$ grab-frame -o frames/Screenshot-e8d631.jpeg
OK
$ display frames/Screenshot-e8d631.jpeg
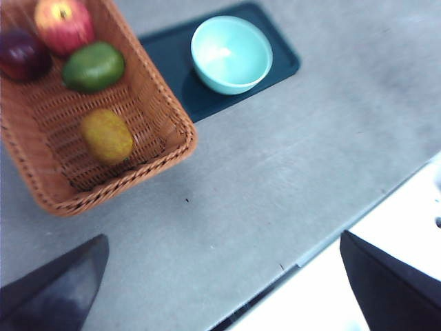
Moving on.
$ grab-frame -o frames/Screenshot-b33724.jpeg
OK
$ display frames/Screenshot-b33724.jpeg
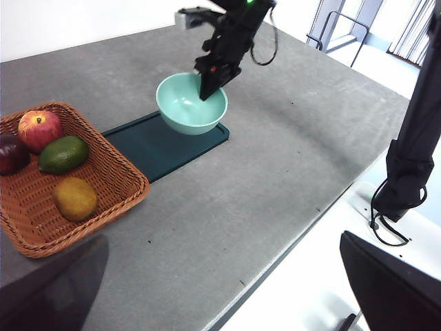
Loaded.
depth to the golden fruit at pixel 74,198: 46.8 cm.
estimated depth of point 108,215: 45.1 cm.
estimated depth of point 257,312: 45.4 cm.
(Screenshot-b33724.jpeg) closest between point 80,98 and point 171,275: Point 171,275.
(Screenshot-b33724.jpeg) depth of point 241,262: 50.3 cm.
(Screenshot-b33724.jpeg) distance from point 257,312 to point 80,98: 59.4 cm.
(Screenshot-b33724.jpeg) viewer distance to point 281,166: 67.5 cm.
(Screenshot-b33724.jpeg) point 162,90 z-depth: 58.4 cm.
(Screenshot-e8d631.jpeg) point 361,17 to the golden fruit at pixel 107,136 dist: 57.5 cm.
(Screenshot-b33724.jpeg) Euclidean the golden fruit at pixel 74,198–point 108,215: 6.1 cm.
